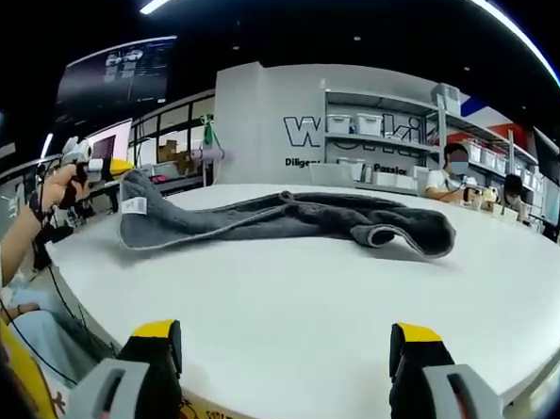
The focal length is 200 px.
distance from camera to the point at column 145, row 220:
11 inches.
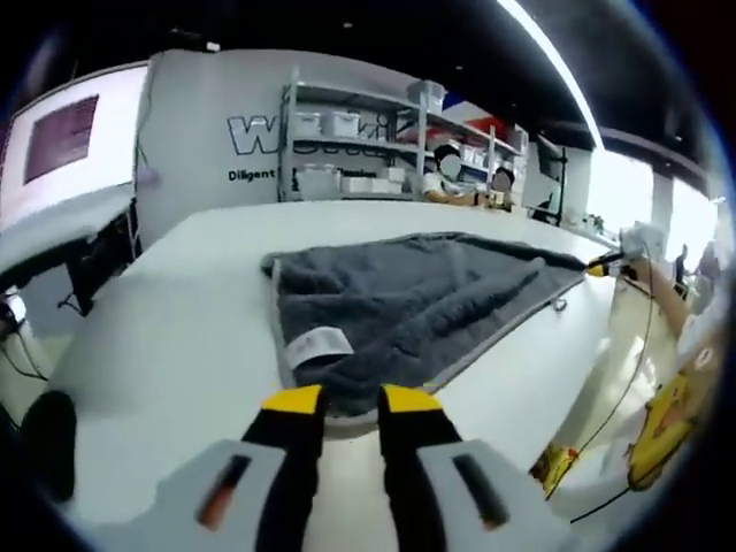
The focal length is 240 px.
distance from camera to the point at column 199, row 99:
64 inches.
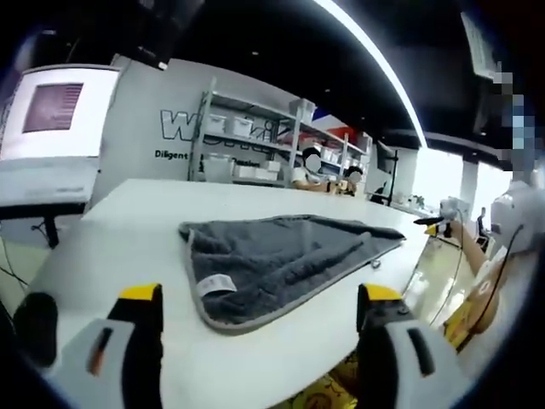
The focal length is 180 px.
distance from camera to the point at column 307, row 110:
112 inches.
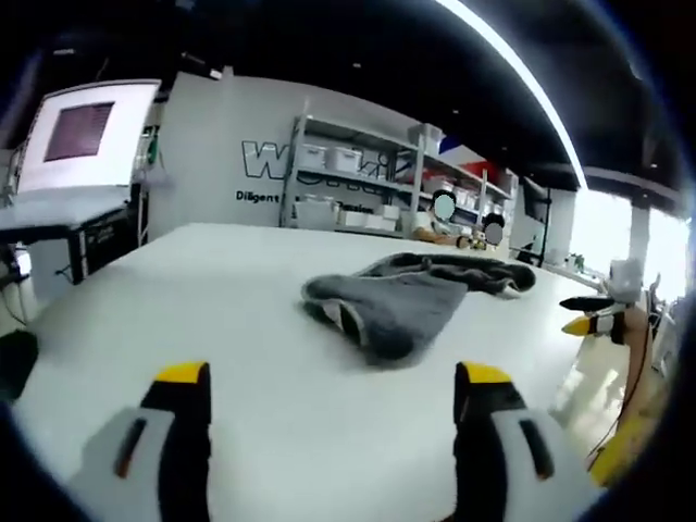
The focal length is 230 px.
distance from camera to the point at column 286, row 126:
97 inches.
